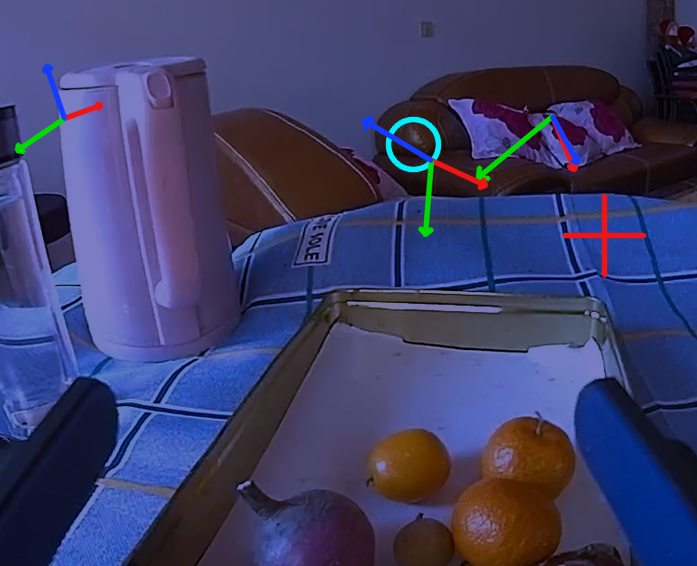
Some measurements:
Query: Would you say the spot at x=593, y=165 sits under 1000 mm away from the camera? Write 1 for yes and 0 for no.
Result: 0
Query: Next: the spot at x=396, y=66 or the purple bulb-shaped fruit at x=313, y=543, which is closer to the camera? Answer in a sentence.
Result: Of the purple bulb-shaped fruit at x=313, y=543 and the spot at x=396, y=66, the one nearer the lens is the purple bulb-shaped fruit at x=313, y=543.
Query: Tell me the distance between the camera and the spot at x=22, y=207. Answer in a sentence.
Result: In camera coordinates, the spot at x=22, y=207 has a depth of 289 mm.
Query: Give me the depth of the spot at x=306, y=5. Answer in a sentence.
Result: The estimated depth of the spot at x=306, y=5 from the camera is 2456 mm.
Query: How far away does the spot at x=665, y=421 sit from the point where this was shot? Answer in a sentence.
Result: The distance from the camera to the spot at x=665, y=421 is 289 mm.
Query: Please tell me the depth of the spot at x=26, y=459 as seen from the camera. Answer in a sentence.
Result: The distance between the camera and the spot at x=26, y=459 comes out to 72 mm.
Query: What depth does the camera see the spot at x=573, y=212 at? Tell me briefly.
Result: The spot at x=573, y=212 is at a depth of 493 mm.
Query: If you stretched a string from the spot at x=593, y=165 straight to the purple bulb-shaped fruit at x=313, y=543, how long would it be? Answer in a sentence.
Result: The distance from the spot at x=593, y=165 to the purple bulb-shaped fruit at x=313, y=543 is 2700 mm.
